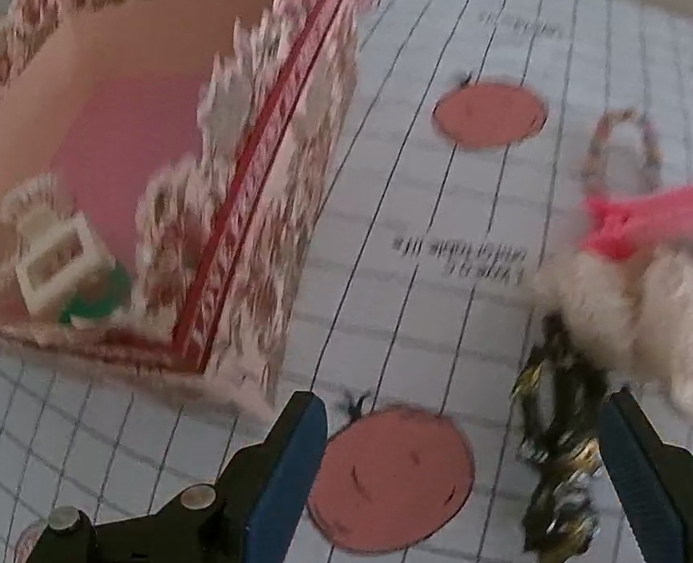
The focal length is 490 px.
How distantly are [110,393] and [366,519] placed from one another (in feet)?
0.466

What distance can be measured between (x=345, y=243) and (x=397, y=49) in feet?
0.536

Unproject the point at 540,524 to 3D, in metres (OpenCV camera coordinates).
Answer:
(0.066, 0.089, 0.152)

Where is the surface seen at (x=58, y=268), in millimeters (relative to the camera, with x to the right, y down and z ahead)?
(-155, -6, 228)

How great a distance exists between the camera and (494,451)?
0.191 meters

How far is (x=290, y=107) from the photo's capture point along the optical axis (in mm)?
195

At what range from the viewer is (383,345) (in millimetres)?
221

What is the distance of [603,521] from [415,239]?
161 mm

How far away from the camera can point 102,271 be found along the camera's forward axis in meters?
0.232

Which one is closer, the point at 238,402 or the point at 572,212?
the point at 238,402

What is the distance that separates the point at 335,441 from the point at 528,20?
327mm

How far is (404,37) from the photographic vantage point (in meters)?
0.324

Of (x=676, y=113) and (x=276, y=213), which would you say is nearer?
(x=276, y=213)

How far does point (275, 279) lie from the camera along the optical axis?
200 mm

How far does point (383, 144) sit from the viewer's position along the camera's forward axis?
0.905 feet

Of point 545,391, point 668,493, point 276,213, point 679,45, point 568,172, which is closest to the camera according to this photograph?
point 668,493

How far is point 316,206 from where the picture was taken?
0.253 meters

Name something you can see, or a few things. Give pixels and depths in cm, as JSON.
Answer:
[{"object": "black-and-gold metal clip", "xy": [562, 460], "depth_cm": 15.8}]
